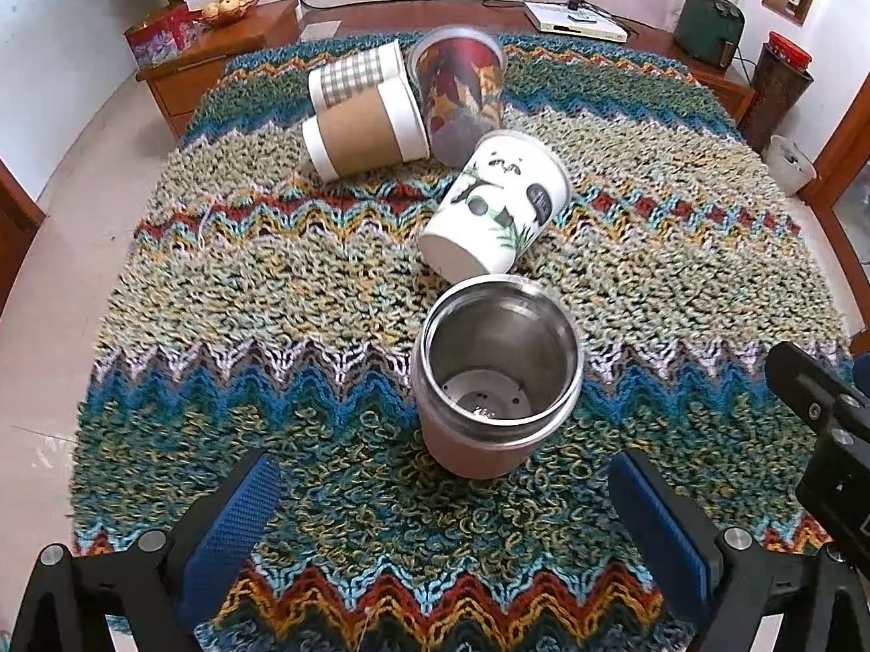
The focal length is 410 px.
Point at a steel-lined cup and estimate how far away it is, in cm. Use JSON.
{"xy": [496, 374], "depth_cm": 22.6}
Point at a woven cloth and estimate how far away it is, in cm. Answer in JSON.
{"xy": [272, 298], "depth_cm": 25.8}
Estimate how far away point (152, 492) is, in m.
0.202
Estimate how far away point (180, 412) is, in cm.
22.6
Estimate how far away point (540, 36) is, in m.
0.433
